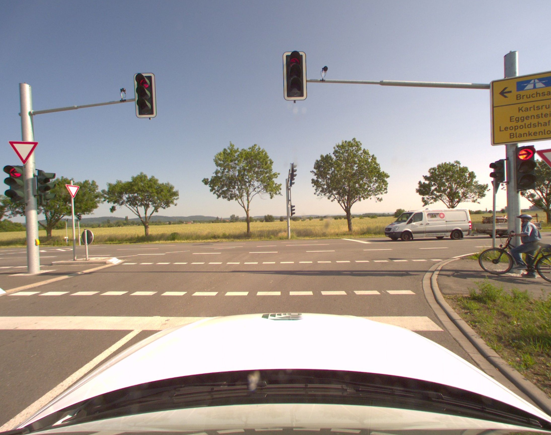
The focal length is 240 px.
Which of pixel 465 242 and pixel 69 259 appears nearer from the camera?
pixel 69 259

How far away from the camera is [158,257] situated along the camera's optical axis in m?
11.7

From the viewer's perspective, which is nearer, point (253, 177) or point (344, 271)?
point (344, 271)

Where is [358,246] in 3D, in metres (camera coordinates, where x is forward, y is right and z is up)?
(14.57, 4.96, -1.72)

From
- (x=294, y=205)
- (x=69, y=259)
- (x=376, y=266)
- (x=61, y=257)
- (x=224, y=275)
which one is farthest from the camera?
(x=294, y=205)

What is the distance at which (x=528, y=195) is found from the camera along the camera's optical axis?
115 ft

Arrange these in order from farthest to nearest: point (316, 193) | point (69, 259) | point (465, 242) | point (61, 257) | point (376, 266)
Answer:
point (316, 193) → point (465, 242) → point (61, 257) → point (69, 259) → point (376, 266)

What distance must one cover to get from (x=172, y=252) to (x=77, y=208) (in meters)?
31.0

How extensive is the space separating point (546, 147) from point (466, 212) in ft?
42.2

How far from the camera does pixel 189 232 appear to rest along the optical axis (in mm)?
40611

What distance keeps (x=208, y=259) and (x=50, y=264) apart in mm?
5995

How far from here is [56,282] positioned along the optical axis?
6566 millimetres

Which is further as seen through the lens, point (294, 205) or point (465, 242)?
point (294, 205)

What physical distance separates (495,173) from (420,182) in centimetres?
2943

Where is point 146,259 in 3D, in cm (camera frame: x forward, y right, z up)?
(1120, -586, -187)

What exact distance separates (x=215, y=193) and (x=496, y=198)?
31.3 metres

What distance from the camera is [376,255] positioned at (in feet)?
34.2

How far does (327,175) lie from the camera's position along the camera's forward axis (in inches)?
1315

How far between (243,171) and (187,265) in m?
23.2

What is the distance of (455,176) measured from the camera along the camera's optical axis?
30.7 m

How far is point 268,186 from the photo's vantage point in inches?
1424

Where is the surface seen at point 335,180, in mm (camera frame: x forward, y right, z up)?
(30960, 7690, 4579)

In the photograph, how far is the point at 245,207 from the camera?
3334cm
